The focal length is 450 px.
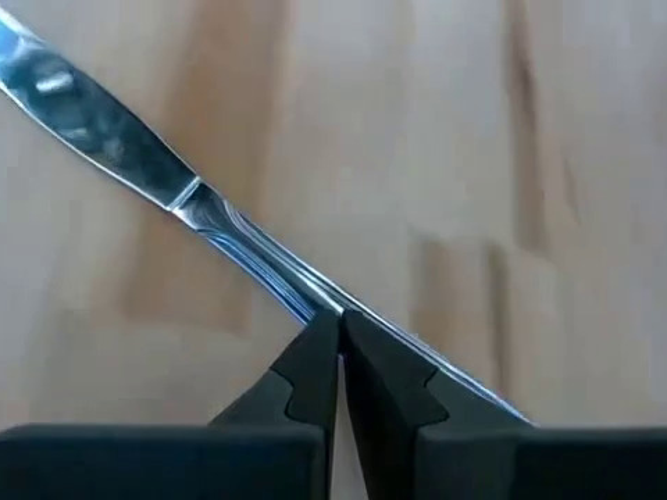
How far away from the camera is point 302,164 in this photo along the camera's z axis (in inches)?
4.87

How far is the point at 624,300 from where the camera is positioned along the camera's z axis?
13.1cm

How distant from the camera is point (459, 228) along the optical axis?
0.418 feet

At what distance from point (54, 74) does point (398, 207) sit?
10.1 centimetres

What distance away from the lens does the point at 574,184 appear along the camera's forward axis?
141 mm

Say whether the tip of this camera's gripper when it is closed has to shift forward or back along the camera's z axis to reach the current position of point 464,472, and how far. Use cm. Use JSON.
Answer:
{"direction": "back", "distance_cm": 6.3}

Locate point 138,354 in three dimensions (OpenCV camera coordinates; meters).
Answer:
(-0.045, 0.024, 0.100)

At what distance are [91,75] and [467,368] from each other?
127 millimetres

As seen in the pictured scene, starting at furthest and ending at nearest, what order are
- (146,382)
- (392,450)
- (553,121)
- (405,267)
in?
(553,121), (405,267), (146,382), (392,450)

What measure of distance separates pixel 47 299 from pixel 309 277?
0.204 ft

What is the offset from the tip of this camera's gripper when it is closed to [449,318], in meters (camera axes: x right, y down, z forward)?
(0.028, -0.002, 0.009)

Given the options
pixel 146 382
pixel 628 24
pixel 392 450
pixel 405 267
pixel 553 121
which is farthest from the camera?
pixel 628 24

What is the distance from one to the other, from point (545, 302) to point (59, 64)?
0.486 ft

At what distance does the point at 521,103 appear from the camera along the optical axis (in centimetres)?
14.6

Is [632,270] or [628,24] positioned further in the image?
[628,24]

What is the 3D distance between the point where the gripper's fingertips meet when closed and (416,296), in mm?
23

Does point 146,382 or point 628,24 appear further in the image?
point 628,24

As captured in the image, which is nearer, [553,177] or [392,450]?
[392,450]

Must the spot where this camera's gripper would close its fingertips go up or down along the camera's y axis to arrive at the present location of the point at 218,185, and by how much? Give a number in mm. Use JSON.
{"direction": "up", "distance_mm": 37}

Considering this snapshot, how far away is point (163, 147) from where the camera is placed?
0.382 ft

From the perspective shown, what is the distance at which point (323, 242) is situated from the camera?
4.64 inches

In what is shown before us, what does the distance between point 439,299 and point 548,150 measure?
62mm

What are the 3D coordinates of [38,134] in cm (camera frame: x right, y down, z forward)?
(-7.7, -3.0, 11.2)

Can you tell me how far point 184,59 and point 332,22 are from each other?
0.157 ft

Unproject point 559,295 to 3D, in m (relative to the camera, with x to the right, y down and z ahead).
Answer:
(0.062, 0.012, 0.128)

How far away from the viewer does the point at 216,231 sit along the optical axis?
0.370 ft

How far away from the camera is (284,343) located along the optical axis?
0.108 metres
